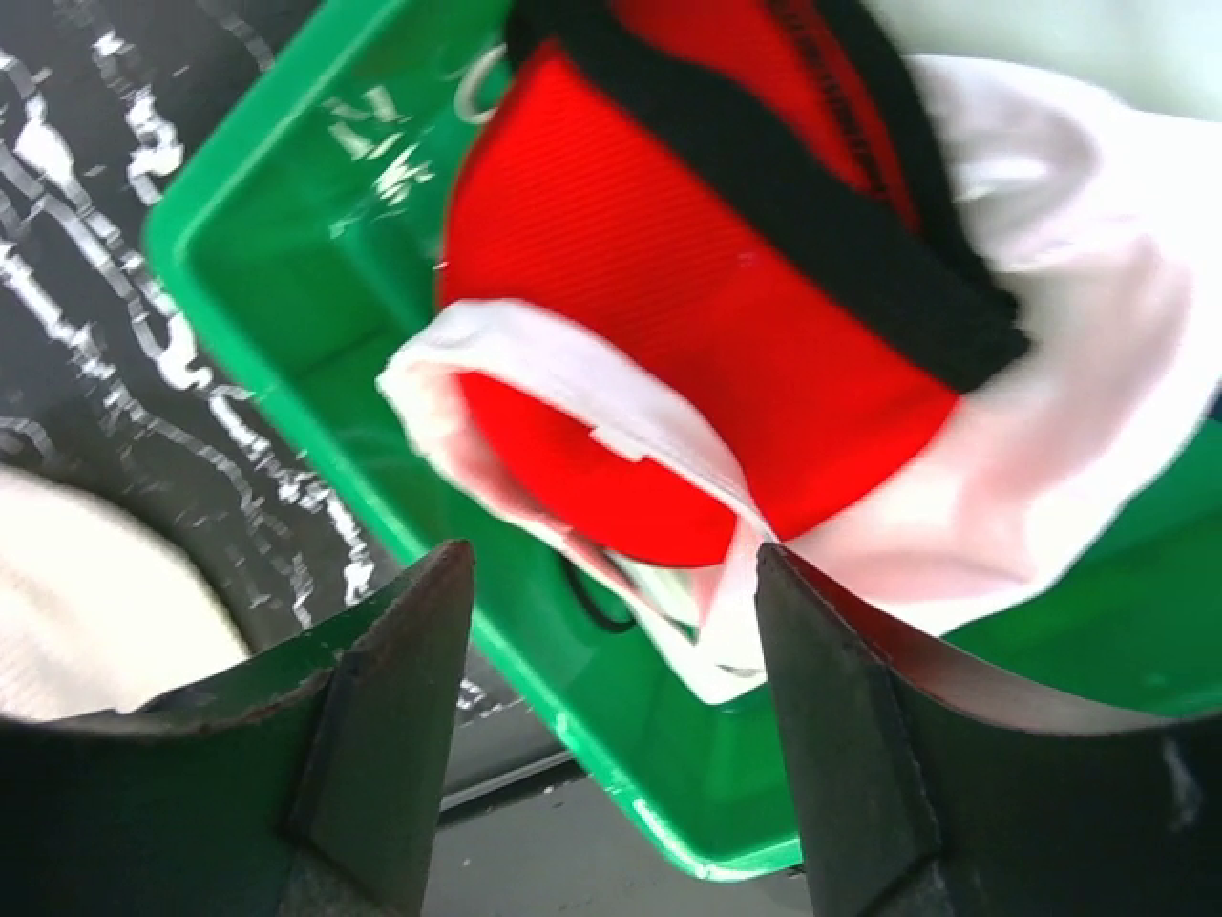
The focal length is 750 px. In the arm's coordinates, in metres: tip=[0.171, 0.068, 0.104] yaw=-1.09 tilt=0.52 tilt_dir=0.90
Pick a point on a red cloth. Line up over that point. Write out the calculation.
Red cloth: pixel (707, 325)
Spot straight below the gripper: (650, 480)
Gap right in the image ≈ 0.015 m
Gap up in the image ≈ 0.042 m
Image right, in the arm's axes = (cos(yaw), sin(yaw)) = (cos(-1.09), sin(-1.09)) = (0.462, -0.887)
Image up, in the arm's axes = (-sin(yaw), cos(yaw)) = (0.887, 0.462)
Move = gap right × image right + gap up × image up = 0.015 × (0.462, -0.887) + 0.042 × (0.887, 0.462) = (0.044, 0.006) m
Goal = tip + move = (0.171, 0.068) + (0.044, 0.006) = (0.215, 0.074) m
Distance to move = √(0.044² + 0.006²) = 0.044 m
Already lined up (within 0.02 m)? 0.044 ≥ 0.02, so no
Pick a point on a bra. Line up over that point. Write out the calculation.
Bra: pixel (1070, 409)
Spot straight below the gripper: (650, 480)
Gap right in the image ≈ 0.087 m
Gap up in the image ≈ 0.028 m
Image right, in the arm's axes = (cos(yaw), sin(yaw)) = (cos(-1.09), sin(-1.09)) = (0.462, -0.887)
Image up, in the arm's axes = (-sin(yaw), cos(yaw)) = (0.887, 0.462)
Move = gap right × image right + gap up × image up = 0.087 × (0.462, -0.887) + 0.028 × (0.887, 0.462) = (0.065, -0.064) m
Goal = tip + move = (0.171, 0.068) + (0.065, -0.064) = (0.236, 0.004) m
Distance to move = √(0.065² + (-0.064)²) = 0.091 m
Already lined up (within 0.02 m)? 0.091 ≥ 0.02, so no
